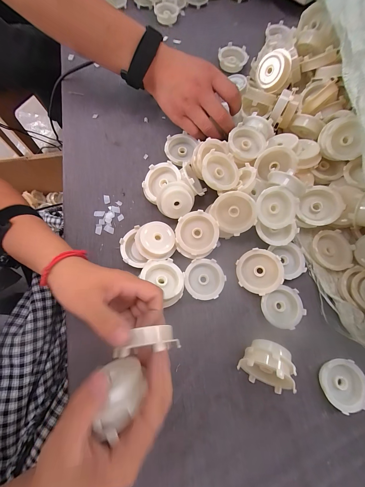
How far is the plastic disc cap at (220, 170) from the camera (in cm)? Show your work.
Opposite edges: (219, 151), (219, 191)
True size ≈ 5.6 cm
Apparent size = 191 − 151 = 40 px
Focal length ≈ 200 px
Depth = focal length × true size / apparent size = 200 × 5.6 / 40 = 28.0 cm
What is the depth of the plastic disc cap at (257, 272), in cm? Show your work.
Opposite edges: (235, 272), (284, 272)
True size ≈ 6.5 cm
Apparent size = 284 − 235 = 49 px
Depth = focal length × true size / apparent size = 200 × 6.5 / 49 = 26.5 cm
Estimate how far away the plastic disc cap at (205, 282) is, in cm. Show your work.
Opposite edges: (205, 258), (205, 301)
True size ≈ 5.8 cm
Apparent size = 301 − 258 = 43 px
Depth = focal length × true size / apparent size = 200 × 5.8 / 43 = 27.0 cm
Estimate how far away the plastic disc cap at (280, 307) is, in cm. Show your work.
Opposite edges: (261, 309), (306, 309)
True size ≈ 5.9 cm
Apparent size = 306 − 261 = 45 px
Depth = focal length × true size / apparent size = 200 × 5.9 / 45 = 26.2 cm
